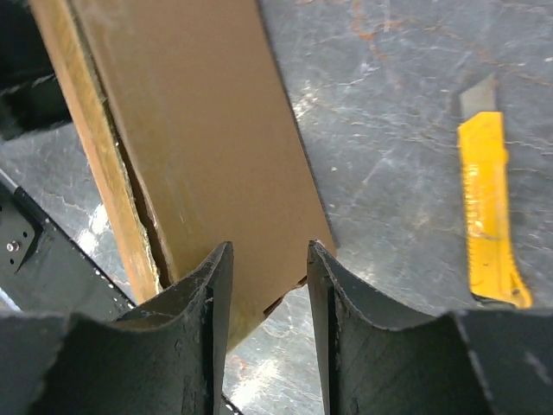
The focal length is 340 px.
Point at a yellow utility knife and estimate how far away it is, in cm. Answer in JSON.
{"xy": [490, 208], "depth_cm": 19.9}
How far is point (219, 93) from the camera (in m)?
0.185
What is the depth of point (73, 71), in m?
0.135
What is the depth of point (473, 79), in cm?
20.0
